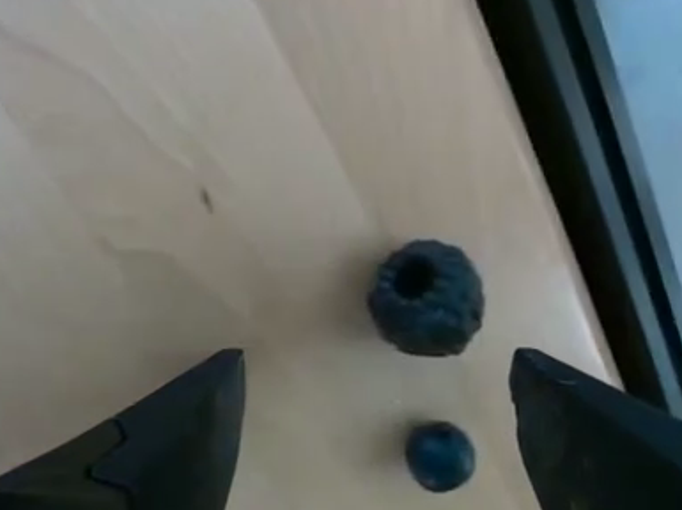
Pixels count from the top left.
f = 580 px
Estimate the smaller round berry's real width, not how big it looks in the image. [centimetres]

1.5 centimetres.

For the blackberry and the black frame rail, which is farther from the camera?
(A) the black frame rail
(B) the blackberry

A

